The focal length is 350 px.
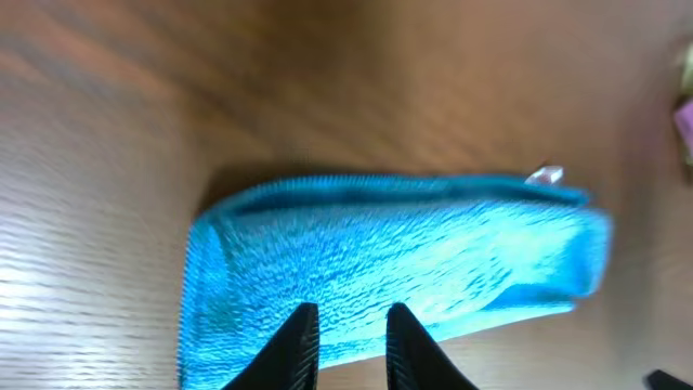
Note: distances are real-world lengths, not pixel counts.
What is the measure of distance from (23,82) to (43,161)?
0.090 ft

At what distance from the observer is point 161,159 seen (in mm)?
146

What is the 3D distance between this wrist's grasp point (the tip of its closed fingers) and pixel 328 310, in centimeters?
10.4

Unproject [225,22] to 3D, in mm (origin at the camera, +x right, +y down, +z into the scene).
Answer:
(-52, -74, 148)

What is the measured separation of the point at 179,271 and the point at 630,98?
40.7cm

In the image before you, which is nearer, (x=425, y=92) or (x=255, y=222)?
(x=255, y=222)

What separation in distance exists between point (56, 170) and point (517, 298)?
0.302 meters

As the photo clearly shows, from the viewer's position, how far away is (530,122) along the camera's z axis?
0.861 ft

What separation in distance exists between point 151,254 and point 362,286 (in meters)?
0.109

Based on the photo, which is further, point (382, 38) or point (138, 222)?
point (382, 38)

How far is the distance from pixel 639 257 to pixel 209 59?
50.1cm

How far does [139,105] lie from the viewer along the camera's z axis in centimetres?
13.9

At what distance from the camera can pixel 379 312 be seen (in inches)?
8.41

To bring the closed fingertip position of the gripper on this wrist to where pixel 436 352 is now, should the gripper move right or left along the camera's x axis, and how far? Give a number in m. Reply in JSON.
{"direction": "right", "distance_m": 0.018}

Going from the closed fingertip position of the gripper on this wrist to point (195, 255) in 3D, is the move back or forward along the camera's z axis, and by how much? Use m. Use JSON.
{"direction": "forward", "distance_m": 0.062}

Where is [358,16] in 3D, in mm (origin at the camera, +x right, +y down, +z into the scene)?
(5, -91, 178)

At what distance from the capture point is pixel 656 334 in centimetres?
49.6

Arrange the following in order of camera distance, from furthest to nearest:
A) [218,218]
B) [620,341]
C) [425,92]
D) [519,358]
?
[620,341]
[519,358]
[425,92]
[218,218]

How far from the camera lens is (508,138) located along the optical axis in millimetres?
254

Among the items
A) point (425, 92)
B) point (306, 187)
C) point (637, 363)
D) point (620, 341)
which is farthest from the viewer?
point (637, 363)

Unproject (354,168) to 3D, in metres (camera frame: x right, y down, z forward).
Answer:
(0.003, -0.015, 0.194)

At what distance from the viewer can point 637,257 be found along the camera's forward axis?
41.2cm

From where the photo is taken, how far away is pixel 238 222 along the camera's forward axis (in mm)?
163

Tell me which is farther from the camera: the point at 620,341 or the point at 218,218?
the point at 620,341

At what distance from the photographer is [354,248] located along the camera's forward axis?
194 millimetres

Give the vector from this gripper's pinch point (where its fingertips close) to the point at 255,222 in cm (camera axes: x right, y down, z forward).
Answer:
(-4.3, -2.1, 7.1)

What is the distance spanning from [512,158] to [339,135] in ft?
0.483
